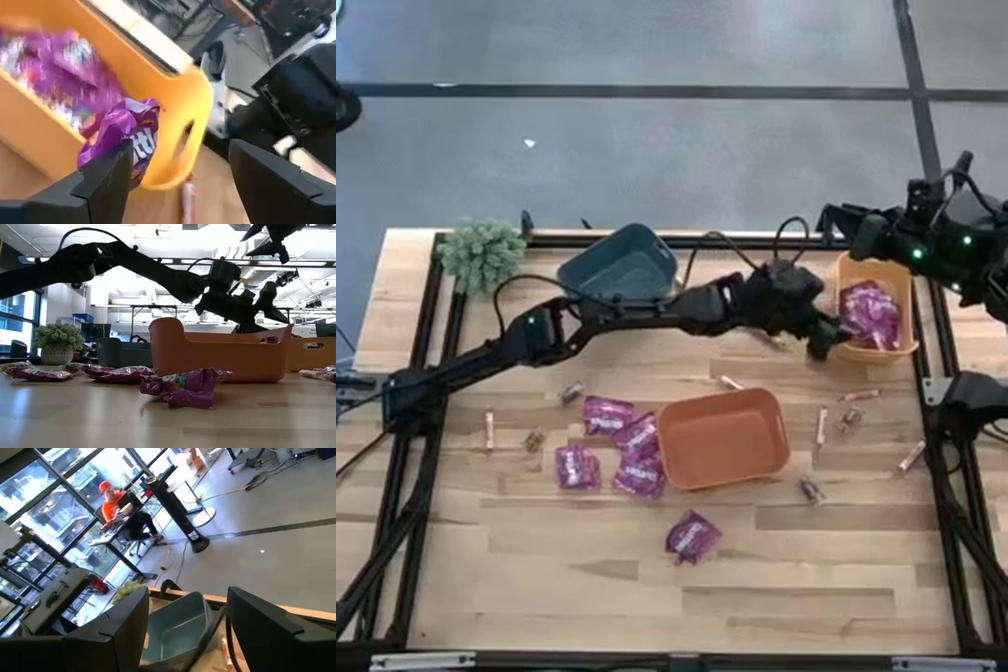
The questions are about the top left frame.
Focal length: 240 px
In the end effector's own frame, reaching the purple packet at (x=124, y=134) takes a move of 26 mm left, 12 mm up and 8 mm back.
